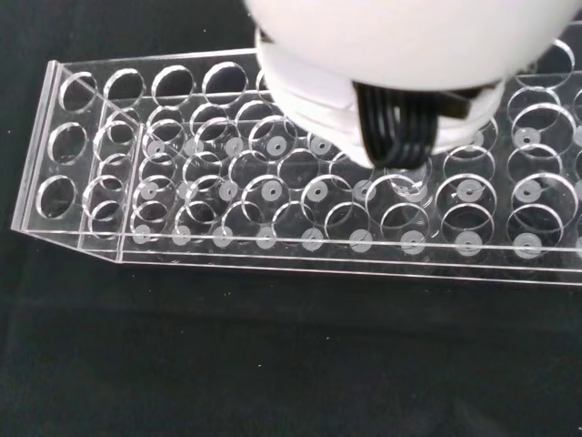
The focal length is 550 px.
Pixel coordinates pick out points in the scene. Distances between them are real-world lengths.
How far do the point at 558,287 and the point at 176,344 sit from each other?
175 millimetres

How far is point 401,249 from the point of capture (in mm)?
249

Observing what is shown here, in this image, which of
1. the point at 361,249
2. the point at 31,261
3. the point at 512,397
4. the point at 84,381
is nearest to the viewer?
the point at 512,397

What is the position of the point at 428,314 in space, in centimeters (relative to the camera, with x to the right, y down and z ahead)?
(5.9, 4.2, 24.3)

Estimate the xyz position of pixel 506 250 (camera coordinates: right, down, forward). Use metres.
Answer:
(0.089, 0.013, 0.235)

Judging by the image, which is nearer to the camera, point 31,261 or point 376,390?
point 376,390

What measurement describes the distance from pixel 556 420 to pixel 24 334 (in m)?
0.26

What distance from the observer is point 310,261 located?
26.3cm

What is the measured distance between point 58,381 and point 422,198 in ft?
0.67

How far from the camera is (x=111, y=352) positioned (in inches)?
11.16

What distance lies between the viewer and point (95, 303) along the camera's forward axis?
0.29 m

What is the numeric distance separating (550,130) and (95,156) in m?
0.21

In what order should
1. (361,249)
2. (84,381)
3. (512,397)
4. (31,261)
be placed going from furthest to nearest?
1. (31,261)
2. (84,381)
3. (361,249)
4. (512,397)

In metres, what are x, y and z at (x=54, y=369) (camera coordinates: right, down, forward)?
(-0.124, 0.078, 0.291)

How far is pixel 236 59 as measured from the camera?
0.24 metres

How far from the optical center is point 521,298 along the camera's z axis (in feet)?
0.77

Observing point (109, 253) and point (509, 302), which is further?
point (109, 253)

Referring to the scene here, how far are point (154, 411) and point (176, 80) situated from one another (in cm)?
16.9

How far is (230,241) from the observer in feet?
0.90

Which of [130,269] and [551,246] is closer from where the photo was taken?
[551,246]

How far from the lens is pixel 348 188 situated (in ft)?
0.85

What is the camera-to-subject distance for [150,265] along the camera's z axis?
290 mm

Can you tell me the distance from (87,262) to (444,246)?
18.7 cm
